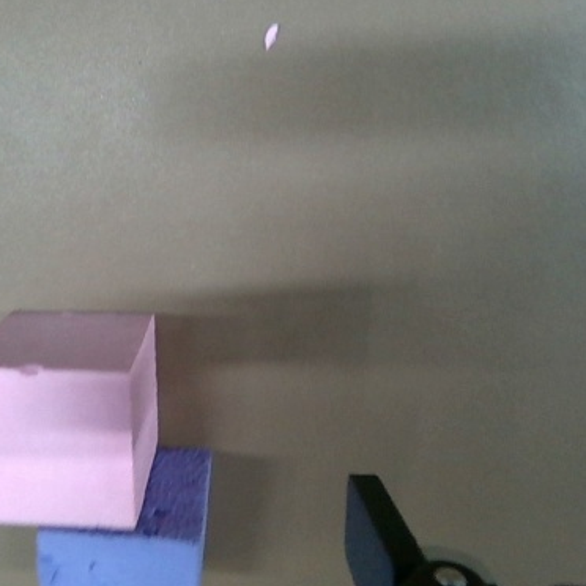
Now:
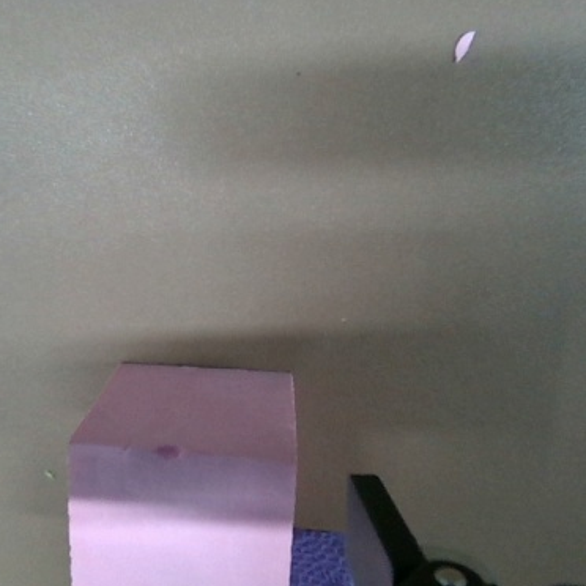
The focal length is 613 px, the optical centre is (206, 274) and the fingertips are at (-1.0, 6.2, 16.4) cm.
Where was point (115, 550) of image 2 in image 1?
out of view
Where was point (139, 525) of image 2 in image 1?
[12, 432]
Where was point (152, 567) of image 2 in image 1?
[25, 467]
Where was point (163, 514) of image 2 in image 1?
[30, 422]
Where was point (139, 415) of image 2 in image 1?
[14, 346]
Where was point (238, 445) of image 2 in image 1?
[88, 364]
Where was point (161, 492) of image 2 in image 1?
[26, 404]
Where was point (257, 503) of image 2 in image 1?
[103, 409]
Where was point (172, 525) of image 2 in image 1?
[38, 431]
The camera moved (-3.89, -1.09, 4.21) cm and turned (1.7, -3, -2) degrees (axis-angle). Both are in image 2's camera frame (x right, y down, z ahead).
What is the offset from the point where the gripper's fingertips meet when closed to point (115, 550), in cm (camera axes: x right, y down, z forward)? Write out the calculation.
In image 1: out of view, so can't triangulate
Depth: about 17.1 cm
Right of the camera = (x - centre x) * depth / focal length = (115 - 206) * 17.1 / 613 = -2.5 cm
Down from the camera = (y - centre y) * depth / focal length = (550 - 274) * 17.1 / 613 = 7.7 cm
Offset = (right, down, depth) - fingertips = (-2.5, 7.7, 17.1) - (-1.0, 6.2, 16.4) = (-1.5, 1.5, 0.7) cm
Is that point where the fingertips would close? maybe
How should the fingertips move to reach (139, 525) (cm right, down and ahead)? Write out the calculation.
In image 1: (12, 432)
Lens distortion: small
Without the rotation = (12, 432) rotated by (-1.7, 3, 2) degrees = (40, 443)
Shift in x = 40 - 139 = -99 px
Pixels from centre = 40 - 206 = -166 px
Depth = (focal length * move right - pixels from centre * move ahead) / shift = (613 * (-3.89) - (-166) * 4.21) / (-99) = (-2384.57 - (-698.86)) / (-99) = -1685.71 / (-99) = 17.0 cm
Right of the camera = (x - centre x) * depth / focal length = (139 - 206) * 17.0 / 613 = -1.9 cm
Down from the camera = (y - centre y) * depth / focal length = (525 - 274) * 17.0 / 613 = 7.0 cm
Offset = (right, down, depth) - fingertips = (-1.9, 7.0, 17.0) - (-1.0, 6.2, 16.4) = (-0.9, 0.8, 0.6) cm
Is that point where the fingertips would close? maybe
